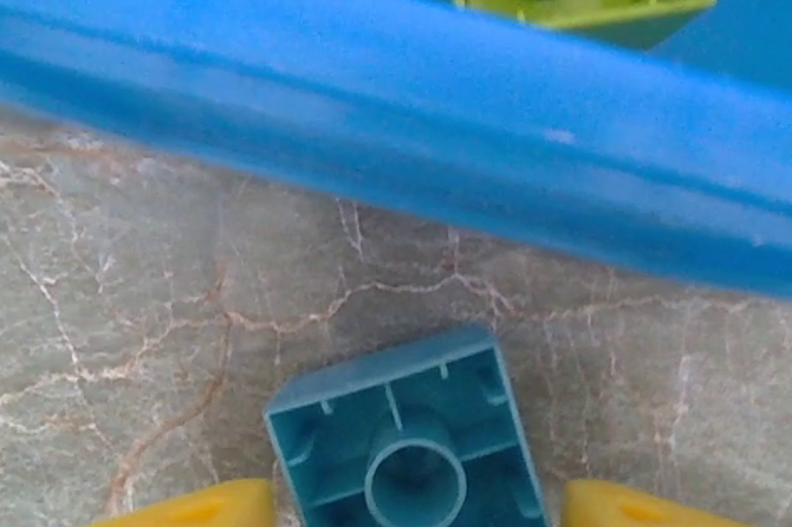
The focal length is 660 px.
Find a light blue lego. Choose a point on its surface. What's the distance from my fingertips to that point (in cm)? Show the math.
Where the fingertips would meet: at (416, 511), depth ≈ 9.4 cm
Light blue lego: at (400, 442), depth ≈ 8.5 cm
Forward = object depth − fingertip depth = 8.5 − 9.4 = -0.9 cm
Right of the fingertips ≈ -0.2 cm
Down from the fingertips ≈ -1.2 cm
Total distance = √(forward² + right² + down²) = √((-0.9)² + (-0.2)² + (-1.2)²) = 1.5 cm
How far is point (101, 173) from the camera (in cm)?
10.6
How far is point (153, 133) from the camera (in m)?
0.071
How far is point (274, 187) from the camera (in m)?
0.107
